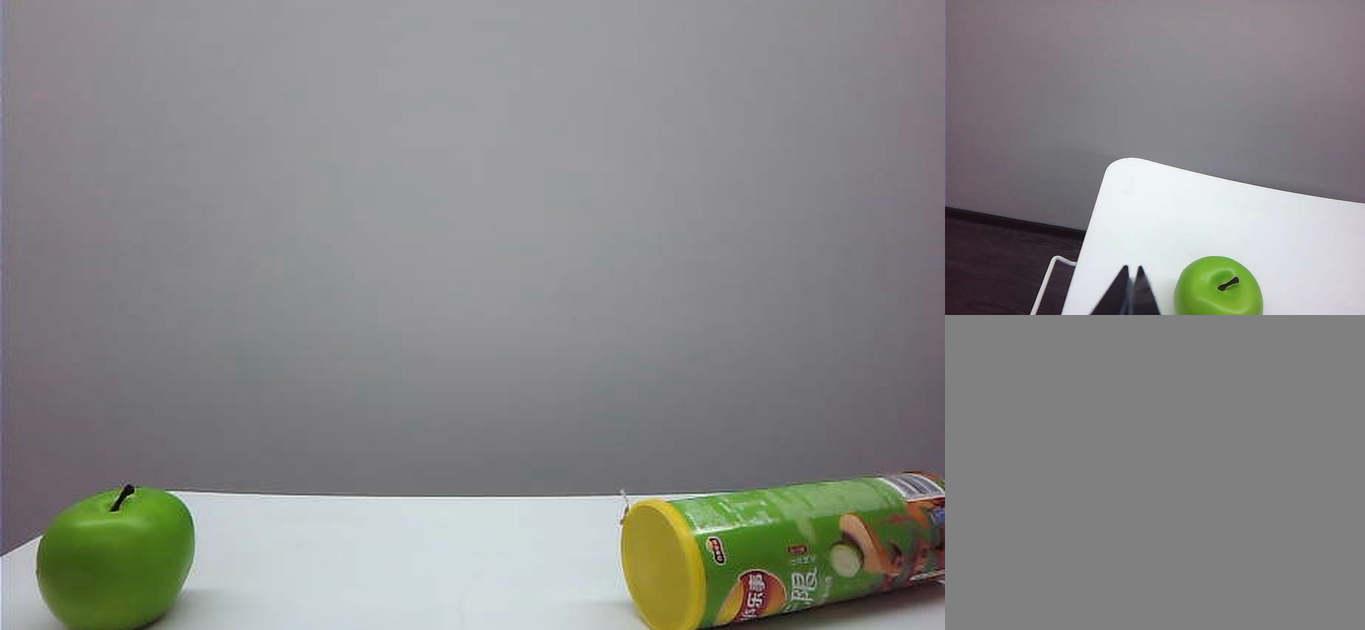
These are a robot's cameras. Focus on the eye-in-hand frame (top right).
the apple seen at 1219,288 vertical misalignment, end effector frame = Down by 15.2 centimeters.
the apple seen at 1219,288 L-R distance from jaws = Right by 6.0 centimeters.
